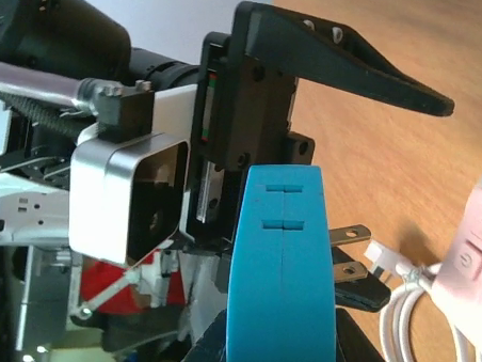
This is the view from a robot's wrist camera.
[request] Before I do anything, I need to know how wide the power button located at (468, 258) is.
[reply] approximately 1.2 centimetres
